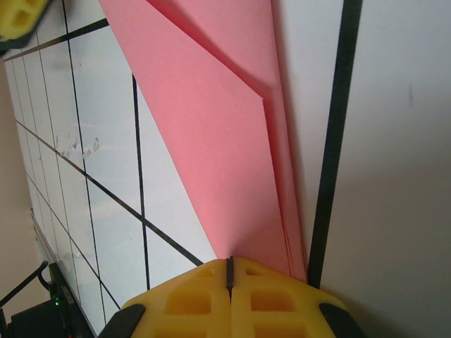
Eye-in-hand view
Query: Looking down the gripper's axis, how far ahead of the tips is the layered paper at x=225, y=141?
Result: About 0.8 cm
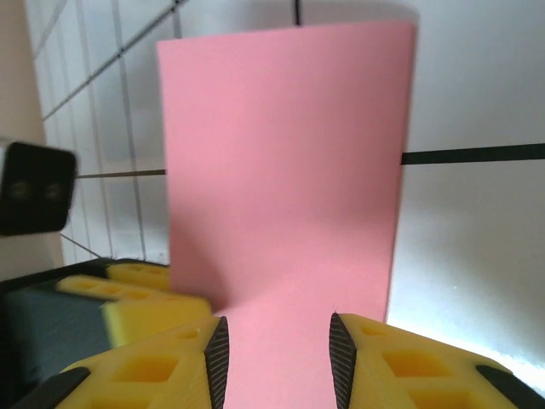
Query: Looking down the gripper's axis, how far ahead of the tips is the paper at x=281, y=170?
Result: About 5.4 cm
